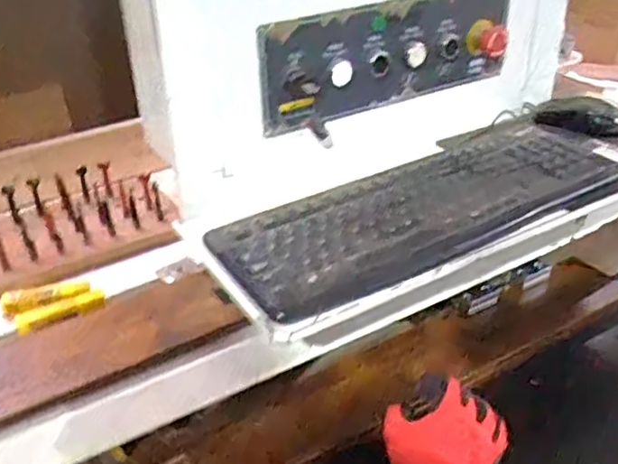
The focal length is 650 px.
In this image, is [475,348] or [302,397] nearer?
[302,397]

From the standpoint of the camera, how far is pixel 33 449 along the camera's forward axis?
0.552 meters

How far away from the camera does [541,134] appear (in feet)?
2.576

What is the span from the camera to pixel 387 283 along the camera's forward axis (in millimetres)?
557

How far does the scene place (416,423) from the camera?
62.5 cm

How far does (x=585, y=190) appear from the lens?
673 millimetres

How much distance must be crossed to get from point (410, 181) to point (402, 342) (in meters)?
0.193

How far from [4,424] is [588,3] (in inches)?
51.49

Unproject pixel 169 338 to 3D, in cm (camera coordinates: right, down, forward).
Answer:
(-13.1, 10.0, 60.0)

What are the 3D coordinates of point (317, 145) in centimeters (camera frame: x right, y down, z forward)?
(0.9, -10.1, 75.8)

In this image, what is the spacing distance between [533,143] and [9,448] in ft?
2.074

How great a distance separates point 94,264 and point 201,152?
0.194m

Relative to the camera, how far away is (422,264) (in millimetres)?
580

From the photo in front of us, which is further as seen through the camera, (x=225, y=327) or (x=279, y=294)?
(x=225, y=327)

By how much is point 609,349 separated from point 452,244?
0.356 meters

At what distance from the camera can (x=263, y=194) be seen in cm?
74.1

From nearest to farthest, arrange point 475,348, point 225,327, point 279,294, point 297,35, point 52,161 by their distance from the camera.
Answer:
point 279,294 → point 225,327 → point 297,35 → point 475,348 → point 52,161

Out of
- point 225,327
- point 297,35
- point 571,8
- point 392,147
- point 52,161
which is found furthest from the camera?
point 571,8

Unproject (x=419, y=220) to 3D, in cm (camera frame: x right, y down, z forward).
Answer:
(10.5, -1.1, 61.8)

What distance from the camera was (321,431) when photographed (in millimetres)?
701

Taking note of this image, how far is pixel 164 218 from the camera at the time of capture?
828mm

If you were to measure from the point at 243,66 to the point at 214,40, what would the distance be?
4.1 centimetres

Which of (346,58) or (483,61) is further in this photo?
(483,61)
